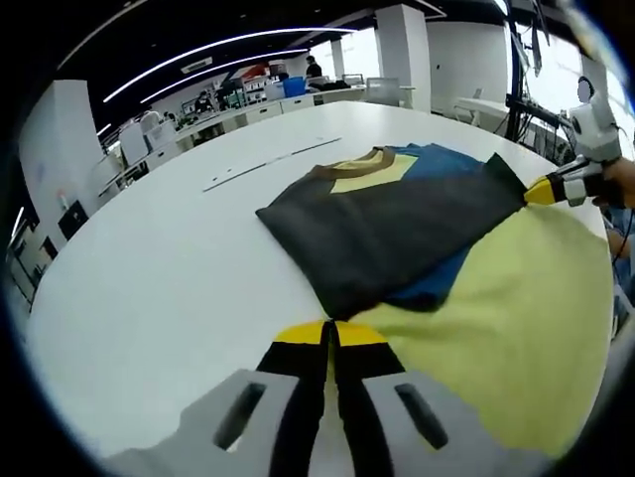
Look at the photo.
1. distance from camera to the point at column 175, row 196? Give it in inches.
13.0
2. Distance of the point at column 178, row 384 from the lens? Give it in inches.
3.5
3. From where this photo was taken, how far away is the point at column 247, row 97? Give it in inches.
165.7
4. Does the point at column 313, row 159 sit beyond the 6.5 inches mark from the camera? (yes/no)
Yes
